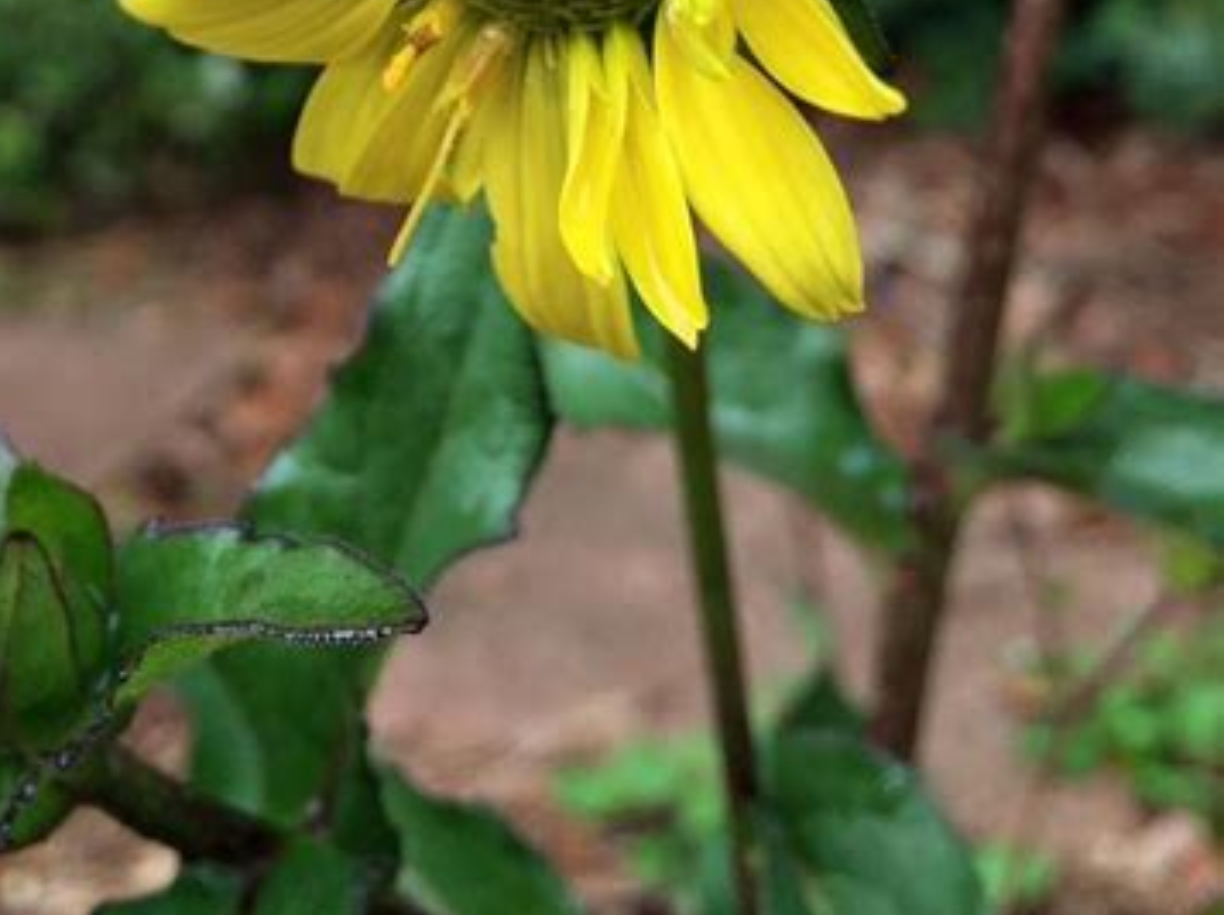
From where the picture was taken, the green stem at [718, 621] is about 9 inches away.
The camera is separated from the hairy stem at [972, 347] by 11 inches.
The out-of-focus leaf at [759, 409] lies at roughly 11 inches from the camera.
The range from the camera to the surface at [450, 83] is 8 inches.
Of the green leaf at [382, 498] and the surface at [855, 481], the one nearer the lens is the green leaf at [382, 498].
The camera sees the surface at [468, 505] at a depth of 9 inches.
From the viewpoint of this photo, the surface at [241, 584] is 8 inches away.
